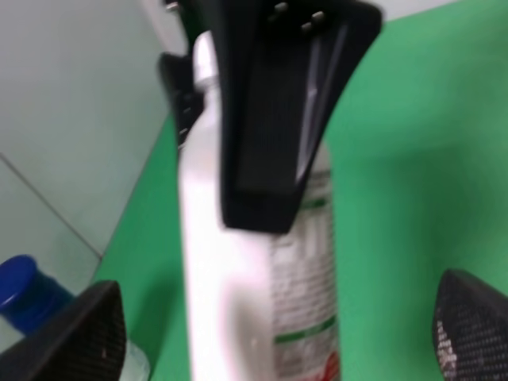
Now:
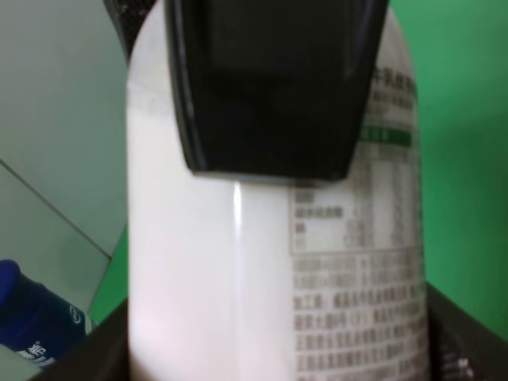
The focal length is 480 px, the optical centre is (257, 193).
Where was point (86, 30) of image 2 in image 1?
[103, 53]
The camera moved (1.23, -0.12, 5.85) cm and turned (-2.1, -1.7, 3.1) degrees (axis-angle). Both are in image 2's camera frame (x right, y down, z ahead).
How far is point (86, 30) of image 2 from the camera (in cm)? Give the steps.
Same point in image 1: (103, 53)
Lens distortion: small
Without the rotation = (103, 53) rotated by (2.1, 1.7, -3.1) degrees = (109, 43)
Shift in x = 109 - 86 = 23 px
Pixels from centre = 109 - 257 = -148 px
Depth = (focal length × move right - pixels from centre × move ahead) / shift = (480 × 1.23 - (-148) × 5.85) / 23 = (590.4 - (-865.8)) / 23 = 1456.2 / 23 = 63.3 cm
